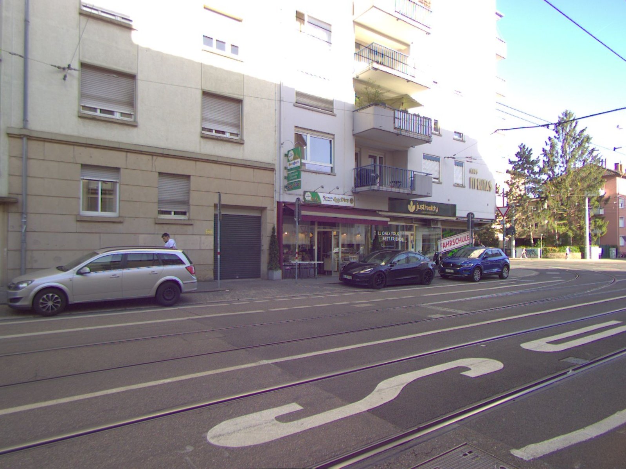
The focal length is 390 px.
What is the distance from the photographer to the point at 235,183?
15503 millimetres

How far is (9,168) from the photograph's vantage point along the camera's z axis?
11.0m

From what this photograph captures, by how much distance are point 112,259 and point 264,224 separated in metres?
7.04

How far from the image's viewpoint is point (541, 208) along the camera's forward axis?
67375 millimetres

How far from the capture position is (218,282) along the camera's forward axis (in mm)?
13798

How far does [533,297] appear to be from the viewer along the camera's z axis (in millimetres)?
10975

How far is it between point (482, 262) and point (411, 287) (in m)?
6.64

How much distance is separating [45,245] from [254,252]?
758 cm

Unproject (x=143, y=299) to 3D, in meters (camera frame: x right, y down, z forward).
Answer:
(-4.66, 1.71, 10.31)

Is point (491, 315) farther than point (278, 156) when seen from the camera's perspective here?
No

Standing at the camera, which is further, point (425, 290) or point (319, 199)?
point (319, 199)

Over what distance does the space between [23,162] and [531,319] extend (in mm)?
13988

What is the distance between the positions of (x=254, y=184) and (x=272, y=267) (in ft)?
11.2

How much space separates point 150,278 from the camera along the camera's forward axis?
32.2 feet

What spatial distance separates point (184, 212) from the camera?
14474mm

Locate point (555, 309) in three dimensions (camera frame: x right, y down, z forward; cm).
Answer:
(553, 165, 914)

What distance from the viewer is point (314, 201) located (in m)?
17.9

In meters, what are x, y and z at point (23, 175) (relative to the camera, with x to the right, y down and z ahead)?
(-8.75, -1.71, 11.18)

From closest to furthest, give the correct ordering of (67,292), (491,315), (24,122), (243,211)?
(491,315) → (67,292) → (24,122) → (243,211)

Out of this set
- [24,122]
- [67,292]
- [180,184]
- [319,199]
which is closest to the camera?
[67,292]

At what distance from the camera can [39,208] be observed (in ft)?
37.7

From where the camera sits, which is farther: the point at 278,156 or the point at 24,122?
the point at 278,156

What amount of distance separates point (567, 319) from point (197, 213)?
1180cm
